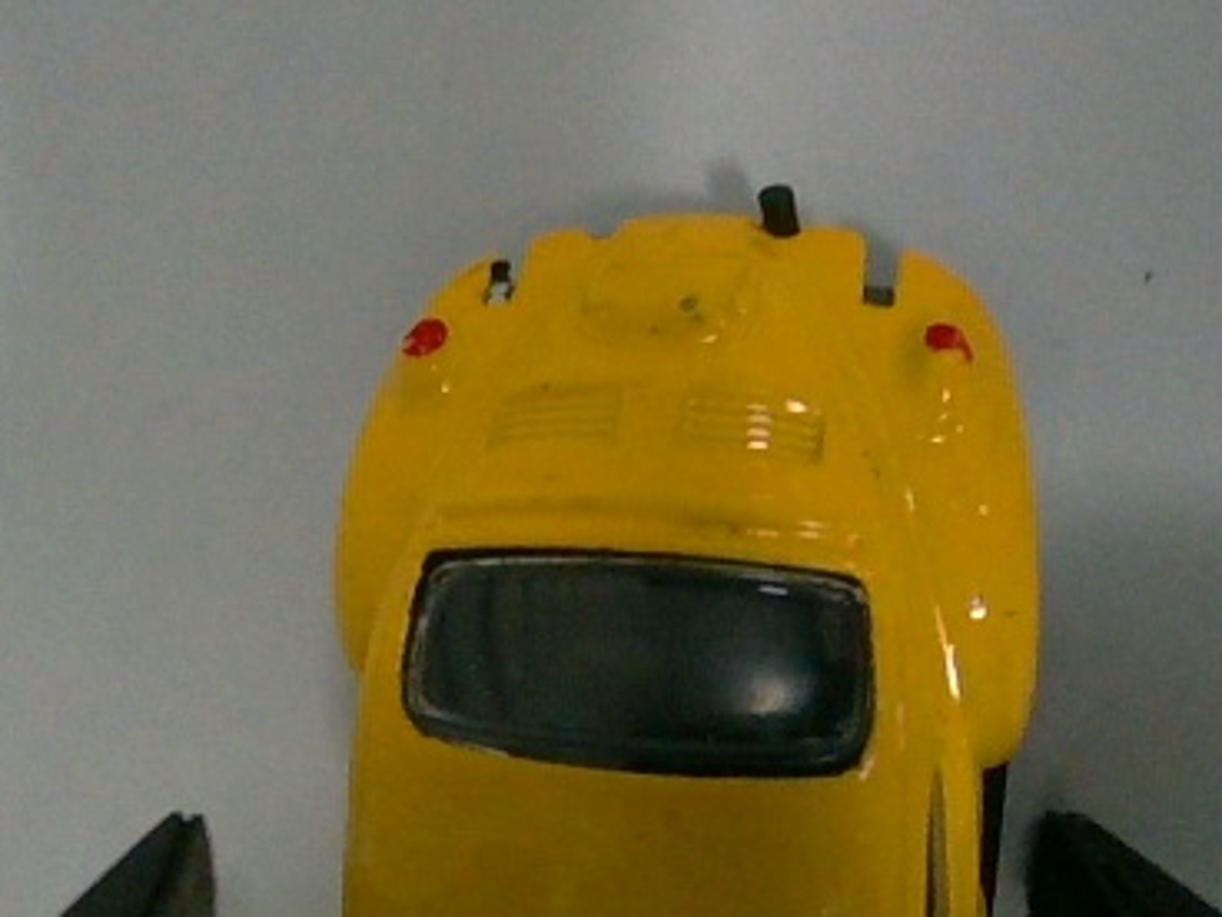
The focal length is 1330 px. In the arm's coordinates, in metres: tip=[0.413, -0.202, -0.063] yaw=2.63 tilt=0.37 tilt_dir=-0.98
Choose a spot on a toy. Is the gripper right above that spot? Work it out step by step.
Toy: pixel (675, 858)
Where the gripper would land: (596, 822)
Offset right in the image ≈ 0.010 m
Offset up in the image ≈ 0.013 m, after correcting for the viewing angle (in raw pixels, the point is below the landing spot)
Image right, in the arm's axes = (cos(yaw), sin(yaw)) = (cos(2.63), sin(2.63)) = (-0.872, 0.490)
Image up, in the arm's axes = (-sin(yaw), cos(yaw)) = (-0.490, -0.872)
Move = offset right × image right + offset up × image up = 0.010 × (-0.872, 0.490) + 0.013 × (-0.490, -0.872) = (-0.015, -0.006) m
Goal = tip + move = (0.413, -0.202) + (-0.015, -0.006) = (0.398, -0.208) m
Length of the move = √((-0.015)² + (-0.006)²) = 0.016 m
Lined up (within 0.02 m)? 0.016 < 0.02, so yes
